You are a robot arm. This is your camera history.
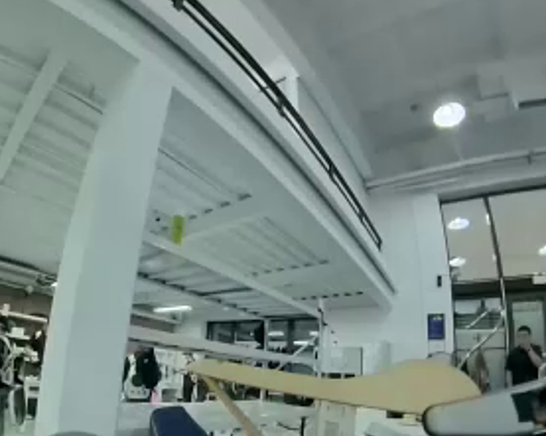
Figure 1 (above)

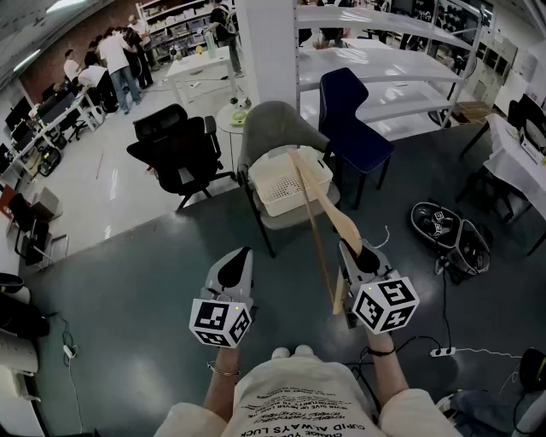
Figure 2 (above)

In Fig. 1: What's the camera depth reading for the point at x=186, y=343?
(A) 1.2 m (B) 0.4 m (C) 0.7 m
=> A
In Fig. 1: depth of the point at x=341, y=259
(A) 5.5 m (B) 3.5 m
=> B
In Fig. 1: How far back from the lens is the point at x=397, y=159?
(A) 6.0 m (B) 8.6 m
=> A
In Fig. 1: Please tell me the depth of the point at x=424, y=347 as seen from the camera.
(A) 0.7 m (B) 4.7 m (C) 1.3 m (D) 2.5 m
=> B
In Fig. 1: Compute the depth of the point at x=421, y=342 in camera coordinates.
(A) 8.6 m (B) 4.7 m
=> B
